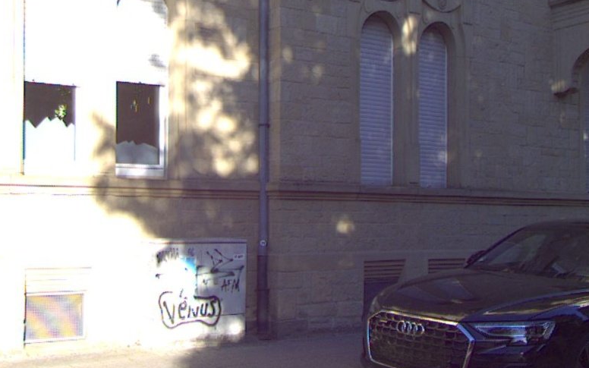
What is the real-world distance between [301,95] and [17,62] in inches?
128

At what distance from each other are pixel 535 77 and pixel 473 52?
4.46ft

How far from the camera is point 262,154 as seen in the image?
28.3 ft

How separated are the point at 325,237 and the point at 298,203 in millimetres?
550

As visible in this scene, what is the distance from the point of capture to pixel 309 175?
8.84 metres

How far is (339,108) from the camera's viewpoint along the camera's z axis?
29.9ft

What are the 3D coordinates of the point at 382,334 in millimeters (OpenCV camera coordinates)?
(697, 1169, 6159)

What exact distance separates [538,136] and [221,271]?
5.78 meters

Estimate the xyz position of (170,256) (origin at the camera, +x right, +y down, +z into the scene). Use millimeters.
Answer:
(-1287, 725, 7598)

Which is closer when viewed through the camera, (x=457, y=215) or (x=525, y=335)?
(x=525, y=335)

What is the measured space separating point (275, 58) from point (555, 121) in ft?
16.9

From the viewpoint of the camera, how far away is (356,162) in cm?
931

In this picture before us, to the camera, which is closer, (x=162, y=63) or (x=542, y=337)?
(x=542, y=337)

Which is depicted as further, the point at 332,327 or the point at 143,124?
the point at 143,124

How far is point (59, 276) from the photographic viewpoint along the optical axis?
23.9 feet

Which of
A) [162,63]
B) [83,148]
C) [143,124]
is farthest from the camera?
[143,124]

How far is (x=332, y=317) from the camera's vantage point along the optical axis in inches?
352

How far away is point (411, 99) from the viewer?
9929mm

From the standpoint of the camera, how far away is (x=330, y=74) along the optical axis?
908 cm

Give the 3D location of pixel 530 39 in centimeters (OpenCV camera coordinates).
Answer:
(340, -202, 1145)

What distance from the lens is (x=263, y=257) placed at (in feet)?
28.3

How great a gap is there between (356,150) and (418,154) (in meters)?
1.35

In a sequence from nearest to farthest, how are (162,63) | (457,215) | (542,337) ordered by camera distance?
1. (542,337)
2. (162,63)
3. (457,215)
